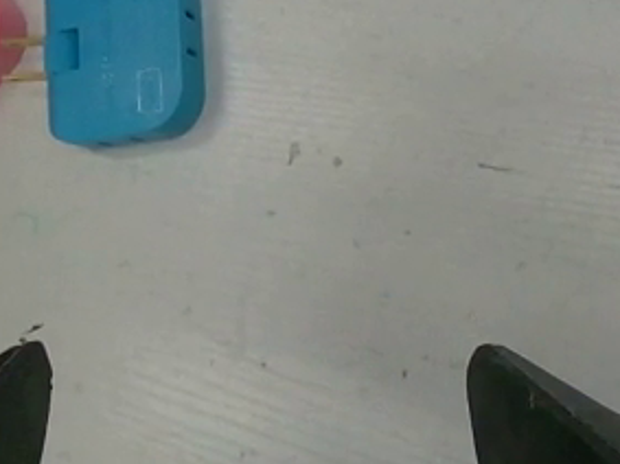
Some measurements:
So how far away from us is the point at (x=393, y=51) in this picture?
Answer: 27 centimetres.
I want to know how far the point at (x=104, y=29) is from the camera.
Answer: 29 centimetres.
Please give distance of the point at (x=561, y=141) from the point at (x=314, y=353).
Answer: 10 centimetres.
I'd like the distance from the camera to the point at (x=117, y=206).
Answer: 30 centimetres.
Which is nearer to us in this shot, the point at (x=88, y=224) or the point at (x=489, y=195)?
Answer: The point at (x=489, y=195).
Find the depth of the point at (x=314, y=353).
Answer: 27 centimetres.
Straight-line distance, the point at (x=393, y=51) to the point at (x=88, y=224)?
Answer: 12 centimetres.
Estimate how far the point at (x=104, y=29) lies from the point at (x=117, y=206) in the physical scene.
Answer: 6 centimetres.
